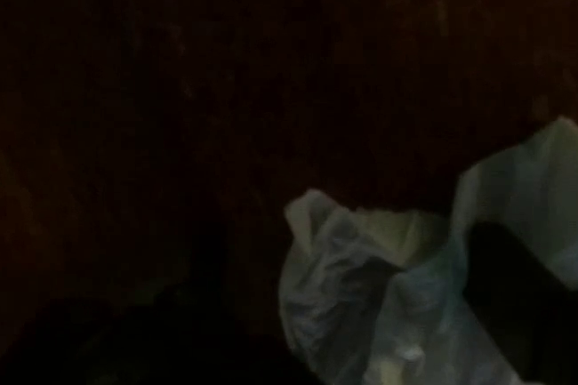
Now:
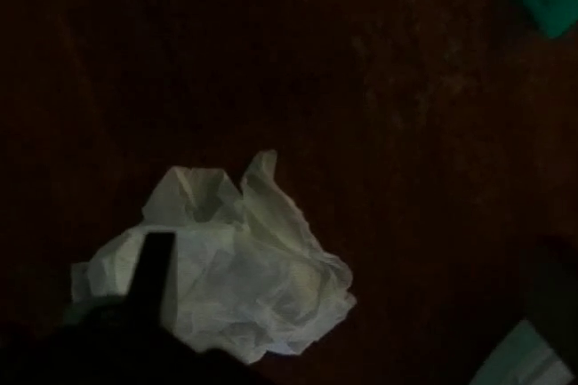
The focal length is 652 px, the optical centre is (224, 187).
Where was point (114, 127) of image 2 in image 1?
[77, 264]
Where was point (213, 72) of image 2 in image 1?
[258, 166]
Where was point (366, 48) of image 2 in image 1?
[555, 115]
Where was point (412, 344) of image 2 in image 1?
out of view
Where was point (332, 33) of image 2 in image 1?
[489, 89]
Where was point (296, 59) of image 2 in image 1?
[416, 138]
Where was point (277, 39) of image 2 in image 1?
[382, 103]
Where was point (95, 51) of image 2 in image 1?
[33, 134]
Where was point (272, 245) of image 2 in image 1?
out of view
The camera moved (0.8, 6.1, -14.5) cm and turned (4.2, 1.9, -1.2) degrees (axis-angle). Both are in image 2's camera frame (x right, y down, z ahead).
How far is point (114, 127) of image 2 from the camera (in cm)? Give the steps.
Same point in image 1: (77, 264)
Lens distortion: small
Without the rotation = (77, 264) rotated by (-4.2, -1.9, 1.2) degrees = (50, 310)
Disparity in y = 310 - 127 = 183 px
Pixels from centre = 310 - 187 = 123 px
Depth = (focal length * move down - pixels from centre * move ahead) / disparity = (652 * 6.1 - 123 * (-14.5)) / 183 = (3977.2 - (-1783.5)) / 183 = 5760.7 / 183 = 31.5 cm
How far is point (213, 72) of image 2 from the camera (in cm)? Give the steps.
Same point in image 1: (258, 166)
Lens distortion: small
Without the rotation = (258, 166) rotated by (-4.2, -1.9, 1.2) degrees = (236, 214)
Disparity in y = 214 - 72 = 142 px
Pixels from centre = 214 - 187 = 27 px
Depth = (focal length * move down - pixels from centre * move ahead) / disparity = (652 * 6.1 - 27 * (-14.5)) / 142 = (3977.2 - (-391.5)) / 142 = 4368.7 / 142 = 30.8 cm
